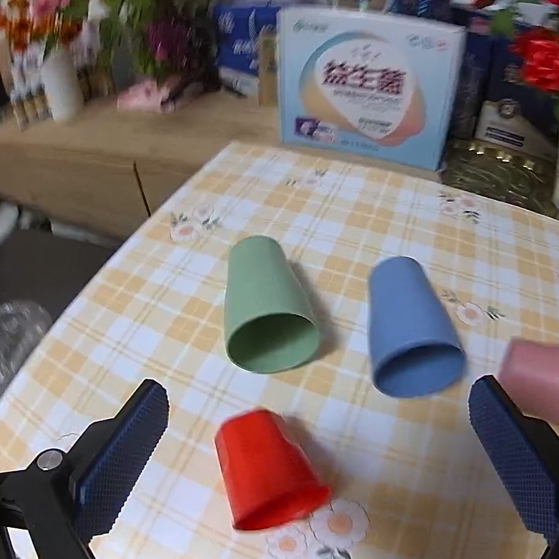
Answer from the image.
[request] Which of the image's two halves, right or left, should you print if you want the blue cup seen at (436, 364) out of the print? Answer in JSON.
[reply] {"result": "left"}
[request] Which horizontal direction in the camera image points from the blue cup seen at (436, 364) toward the green cup seen at (273, 334): right or left? Answer in JSON.
[reply] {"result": "left"}
[request] Suppose the right arm holds the pale blue box seen at (365, 84) and the left arm holds the red cup seen at (273, 486), each across its width. Which arm has its fingers closer together, right arm or left arm? Answer in JSON.
[reply] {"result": "left arm"}
[request] Which would take fewer copies to span the length of a table: the red cup seen at (273, 486) or the pale blue box seen at (365, 84)? Answer in JSON.
[reply] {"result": "the pale blue box"}
